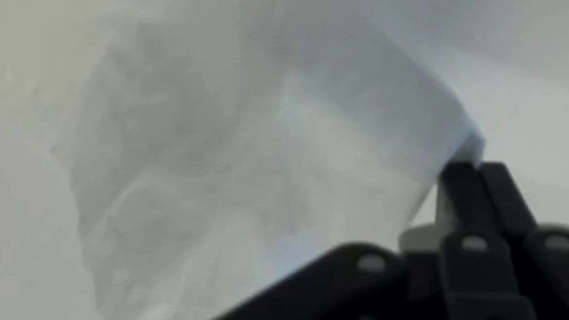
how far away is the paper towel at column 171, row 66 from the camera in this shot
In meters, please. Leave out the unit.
0.199
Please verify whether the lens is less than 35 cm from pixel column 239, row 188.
yep
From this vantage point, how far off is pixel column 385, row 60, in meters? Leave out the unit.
0.187
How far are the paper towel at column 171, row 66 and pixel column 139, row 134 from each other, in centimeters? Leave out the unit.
2.4
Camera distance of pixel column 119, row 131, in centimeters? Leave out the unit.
21.3
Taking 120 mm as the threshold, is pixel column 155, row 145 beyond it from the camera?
yep
